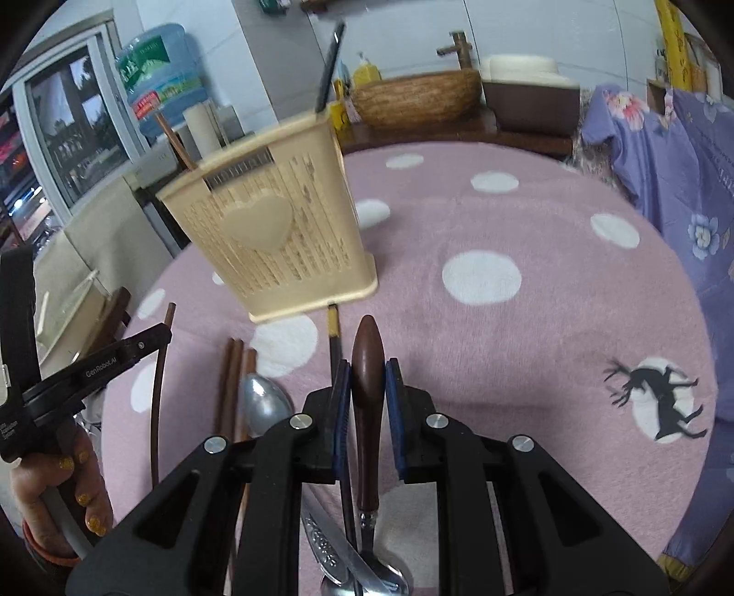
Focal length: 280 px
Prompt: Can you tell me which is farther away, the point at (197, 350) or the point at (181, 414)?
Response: the point at (197, 350)

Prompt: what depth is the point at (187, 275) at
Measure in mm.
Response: 393mm

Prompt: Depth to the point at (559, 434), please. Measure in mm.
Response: 124mm

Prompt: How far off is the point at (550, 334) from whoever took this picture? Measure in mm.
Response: 172mm

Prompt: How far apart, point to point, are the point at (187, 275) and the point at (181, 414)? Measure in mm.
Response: 265mm

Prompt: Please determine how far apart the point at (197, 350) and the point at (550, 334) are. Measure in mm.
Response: 329mm

